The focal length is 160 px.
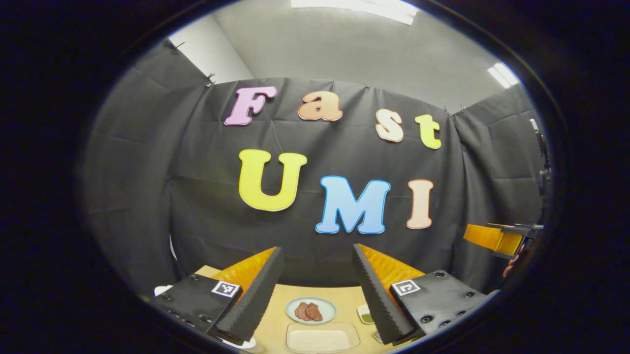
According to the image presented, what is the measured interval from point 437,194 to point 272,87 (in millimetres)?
1279

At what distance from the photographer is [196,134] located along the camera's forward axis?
30.44 inches

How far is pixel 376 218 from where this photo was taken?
73.0 centimetres

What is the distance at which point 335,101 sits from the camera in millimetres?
851

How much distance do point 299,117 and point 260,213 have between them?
2.117ft

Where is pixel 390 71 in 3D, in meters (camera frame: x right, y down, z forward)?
(1.074, -1.777, 1.535)

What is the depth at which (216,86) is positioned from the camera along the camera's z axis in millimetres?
812

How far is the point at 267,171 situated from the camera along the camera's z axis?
795 millimetres

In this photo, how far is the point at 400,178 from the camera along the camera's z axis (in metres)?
0.747

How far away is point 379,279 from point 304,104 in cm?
98.2

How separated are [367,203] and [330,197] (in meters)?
0.191

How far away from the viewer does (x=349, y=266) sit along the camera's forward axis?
2.341 ft

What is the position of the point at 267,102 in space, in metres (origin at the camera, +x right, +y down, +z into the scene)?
(-0.300, -0.552, 0.843)

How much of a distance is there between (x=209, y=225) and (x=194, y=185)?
0.288 m

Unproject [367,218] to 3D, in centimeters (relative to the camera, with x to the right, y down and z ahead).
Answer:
(26.1, 22.0, 73.4)

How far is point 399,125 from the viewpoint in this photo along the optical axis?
2.630 feet

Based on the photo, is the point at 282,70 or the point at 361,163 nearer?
the point at 361,163

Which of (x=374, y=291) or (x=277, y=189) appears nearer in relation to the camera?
(x=374, y=291)

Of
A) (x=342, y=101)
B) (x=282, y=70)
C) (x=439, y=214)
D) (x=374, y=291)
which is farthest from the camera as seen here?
(x=282, y=70)

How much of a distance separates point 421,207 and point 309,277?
0.750m

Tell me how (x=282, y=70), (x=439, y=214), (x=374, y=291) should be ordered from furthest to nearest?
(x=282, y=70), (x=439, y=214), (x=374, y=291)

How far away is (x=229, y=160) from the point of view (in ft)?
2.557

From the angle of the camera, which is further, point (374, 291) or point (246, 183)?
point (246, 183)
